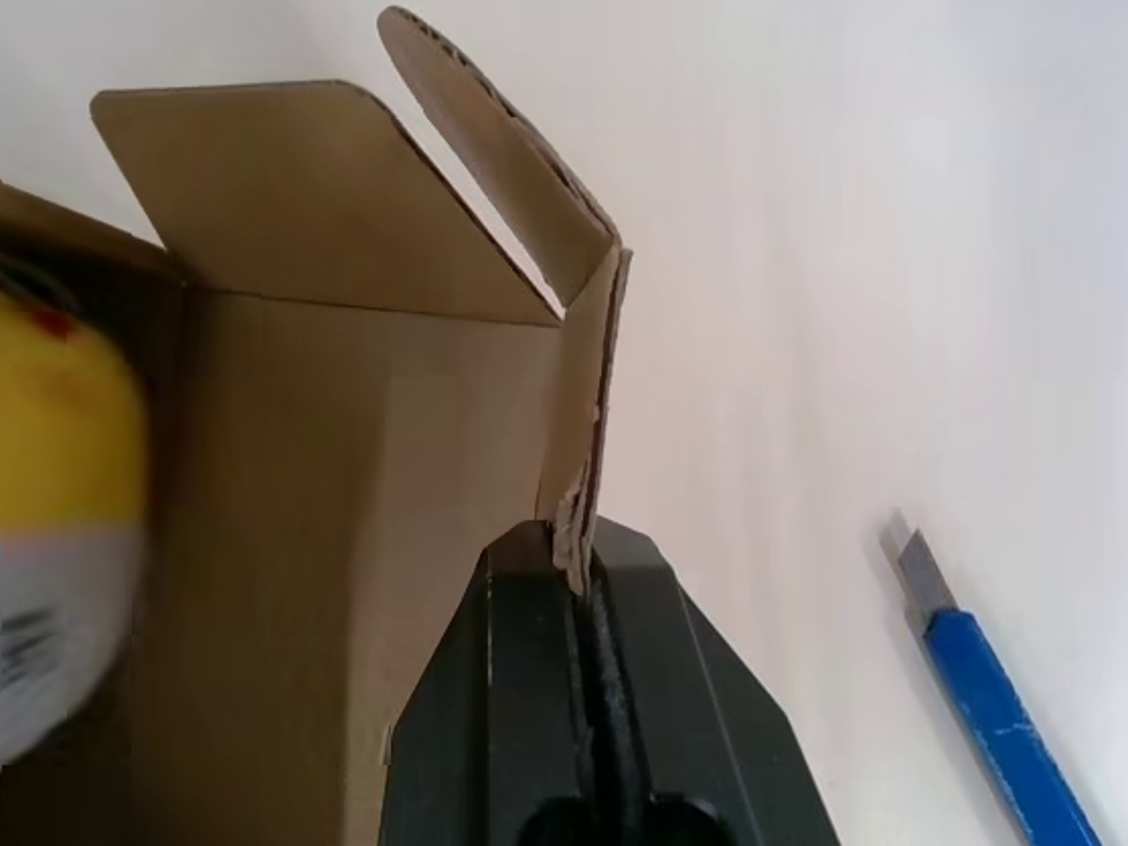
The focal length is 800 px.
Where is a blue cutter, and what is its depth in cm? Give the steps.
Position in the image: (1035, 792)
Edges: (991, 772), (1043, 742)
Size in pixels = √((1043 - 991)² + (772 - 742)²) = 60 px
Real size ≈ 1.3 cm
Distance from the camera = focal length × real size / size in pixels = 800 × 1.3 / 60 = 17.3 cm
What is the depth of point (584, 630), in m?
0.07
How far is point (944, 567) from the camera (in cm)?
19.4
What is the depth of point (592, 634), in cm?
6.9
